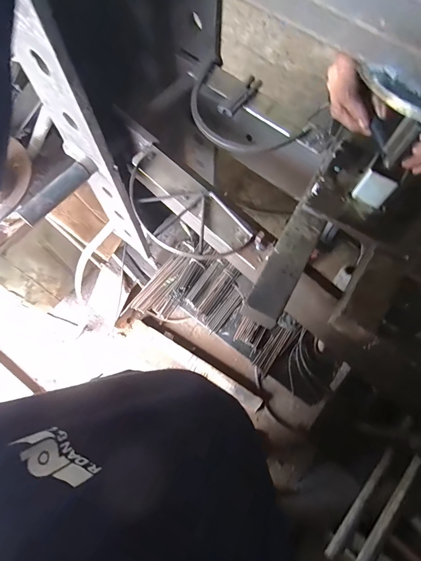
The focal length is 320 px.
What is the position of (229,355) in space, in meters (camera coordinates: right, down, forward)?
(0.082, 0.315, 1.333)

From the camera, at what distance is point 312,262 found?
4.770ft

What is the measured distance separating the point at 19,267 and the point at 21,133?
0.496 metres

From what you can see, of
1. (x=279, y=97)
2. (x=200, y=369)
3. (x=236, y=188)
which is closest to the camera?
(x=200, y=369)

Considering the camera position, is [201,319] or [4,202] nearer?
[4,202]

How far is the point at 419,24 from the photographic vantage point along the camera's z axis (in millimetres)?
177

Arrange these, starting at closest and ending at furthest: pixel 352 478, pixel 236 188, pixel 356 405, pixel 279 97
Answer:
pixel 352 478 → pixel 356 405 → pixel 236 188 → pixel 279 97

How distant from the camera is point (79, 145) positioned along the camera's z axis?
55.4cm

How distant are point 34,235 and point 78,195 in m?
0.227

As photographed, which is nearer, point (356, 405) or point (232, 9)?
point (356, 405)

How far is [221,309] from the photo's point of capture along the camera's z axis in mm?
1017

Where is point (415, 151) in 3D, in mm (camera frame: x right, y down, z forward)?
(228, -144, 354)

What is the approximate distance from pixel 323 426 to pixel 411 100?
112.2cm

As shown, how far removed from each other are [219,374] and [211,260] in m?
0.516

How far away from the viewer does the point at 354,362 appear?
115.9 cm

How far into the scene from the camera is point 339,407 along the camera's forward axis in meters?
1.116

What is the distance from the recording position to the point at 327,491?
3.349ft

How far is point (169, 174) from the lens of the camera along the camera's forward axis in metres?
0.523

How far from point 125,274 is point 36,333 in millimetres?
530

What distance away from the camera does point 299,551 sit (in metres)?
1.011

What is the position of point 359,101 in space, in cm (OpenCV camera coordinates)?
(18.8, -22.6, 40.1)

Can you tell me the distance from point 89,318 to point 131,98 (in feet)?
3.233

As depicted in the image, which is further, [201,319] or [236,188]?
[236,188]
